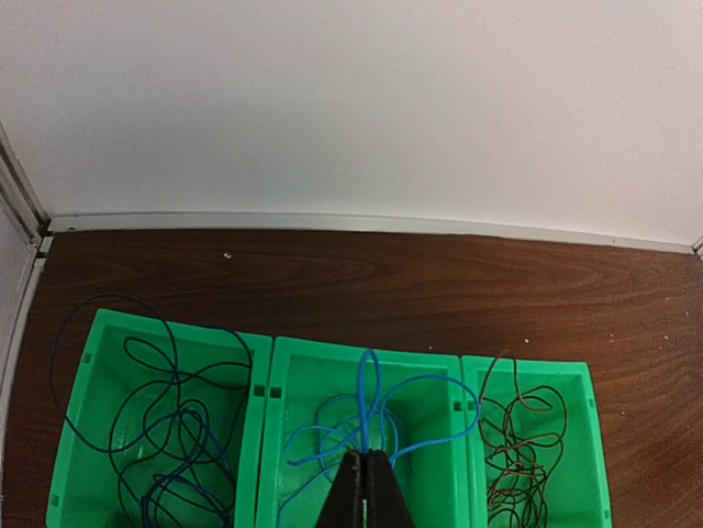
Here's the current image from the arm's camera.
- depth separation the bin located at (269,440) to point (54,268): 10.0cm
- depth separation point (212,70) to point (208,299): 5.9cm
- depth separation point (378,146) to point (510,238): 9.4cm
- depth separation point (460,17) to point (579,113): 8.5cm
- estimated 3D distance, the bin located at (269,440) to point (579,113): 40.6cm
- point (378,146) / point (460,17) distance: 14.6cm
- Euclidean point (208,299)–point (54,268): 17.6cm
